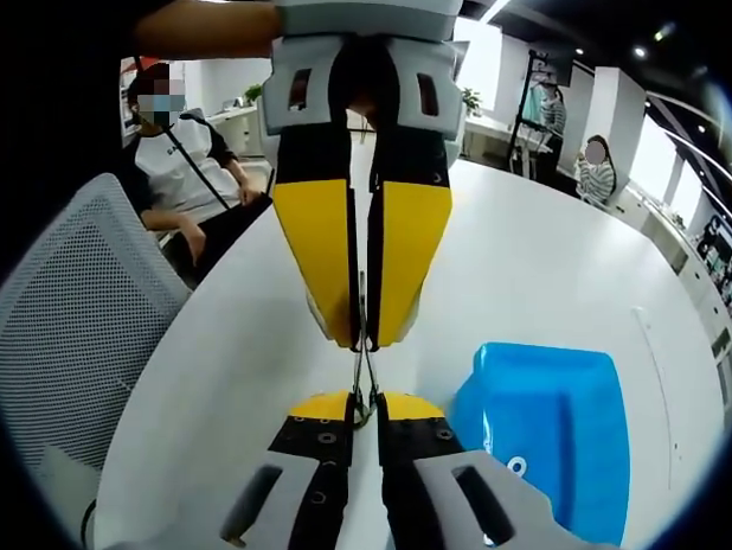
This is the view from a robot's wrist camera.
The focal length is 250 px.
[INFO] depth of the point at (235, 304) (cm): 19.9
[INFO] the point at (244, 83) ↔ the point at (567, 181) distance (cm): 431.1
[INFO] deeper object, the point at (524, 439) vs the point at (328, 272): point at (524, 439)
[INFO] nearer of the point at (171, 409) and the point at (567, 181): point at (171, 409)
[INFO] depth reading for the point at (244, 83) (cm): 265.7
[INFO] measured depth of the point at (243, 209) (cm): 70.8
